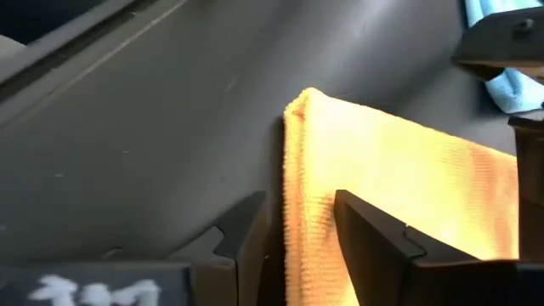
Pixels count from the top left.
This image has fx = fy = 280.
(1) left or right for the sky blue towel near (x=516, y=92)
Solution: right
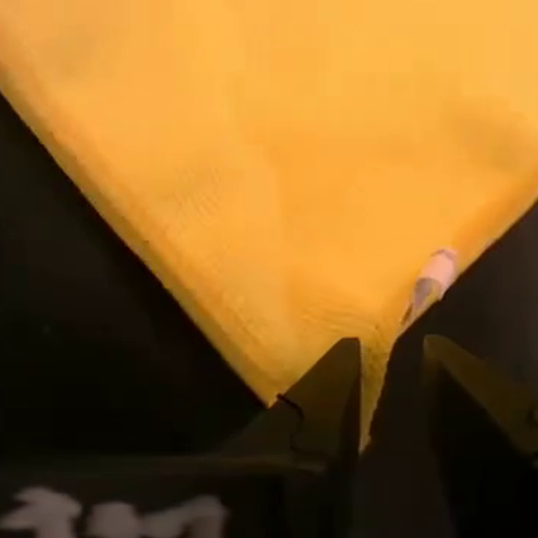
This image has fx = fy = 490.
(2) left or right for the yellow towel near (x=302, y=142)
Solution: left
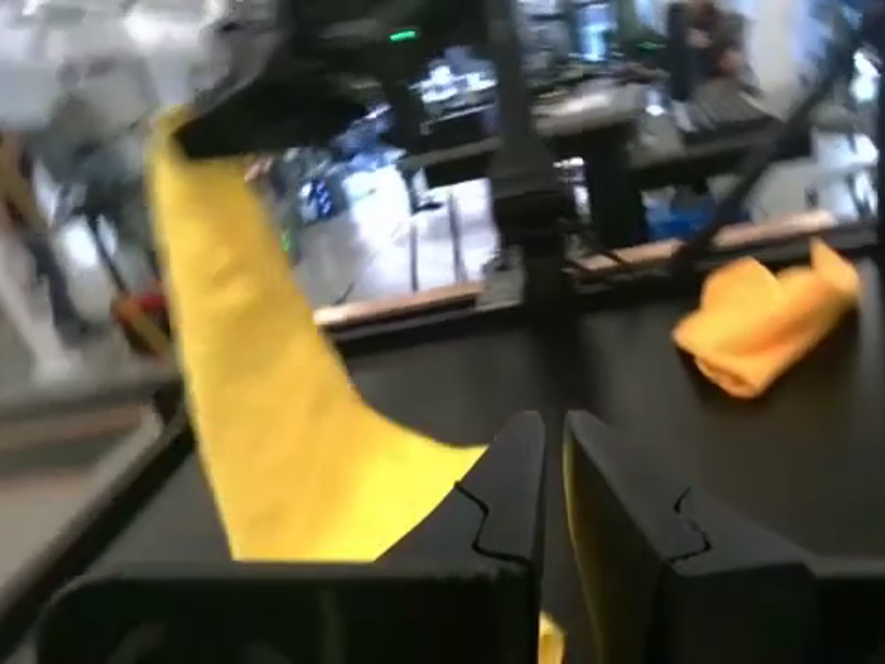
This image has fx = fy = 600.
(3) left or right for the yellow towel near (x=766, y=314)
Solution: right
